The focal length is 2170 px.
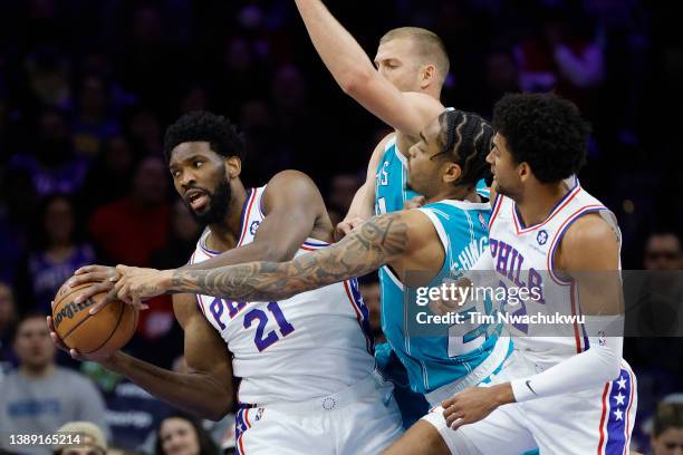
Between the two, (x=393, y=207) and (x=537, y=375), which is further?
(x=393, y=207)

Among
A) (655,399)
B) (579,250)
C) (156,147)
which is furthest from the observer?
(156,147)

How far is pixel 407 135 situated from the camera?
9.86 m

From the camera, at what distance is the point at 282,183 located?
9.57 metres

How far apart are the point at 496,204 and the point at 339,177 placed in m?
8.17

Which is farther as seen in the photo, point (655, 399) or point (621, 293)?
point (655, 399)

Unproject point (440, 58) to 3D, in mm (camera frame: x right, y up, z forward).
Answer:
(491, 840, 10773)

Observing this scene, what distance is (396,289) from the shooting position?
889 cm

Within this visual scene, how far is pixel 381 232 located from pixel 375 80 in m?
1.16

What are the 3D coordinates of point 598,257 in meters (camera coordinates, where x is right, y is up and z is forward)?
(0.94, -0.11, 7.89)

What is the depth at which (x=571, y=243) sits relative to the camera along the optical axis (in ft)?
26.3

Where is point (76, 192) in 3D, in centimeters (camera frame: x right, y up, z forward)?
(-220, 29, 1801)

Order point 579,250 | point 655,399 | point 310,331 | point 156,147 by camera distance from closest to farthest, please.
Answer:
point 579,250 → point 310,331 → point 655,399 → point 156,147

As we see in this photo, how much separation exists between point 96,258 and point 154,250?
1.49 feet

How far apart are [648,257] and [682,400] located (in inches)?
98.7

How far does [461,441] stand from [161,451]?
479 cm

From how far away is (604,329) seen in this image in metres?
7.99

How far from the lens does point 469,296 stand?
882 cm

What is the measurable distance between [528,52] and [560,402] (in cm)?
1026

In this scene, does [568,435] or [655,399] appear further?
[655,399]

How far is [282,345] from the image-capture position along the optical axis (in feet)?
31.1

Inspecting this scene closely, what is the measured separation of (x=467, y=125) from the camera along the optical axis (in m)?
8.82

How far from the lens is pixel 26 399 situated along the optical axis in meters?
14.3
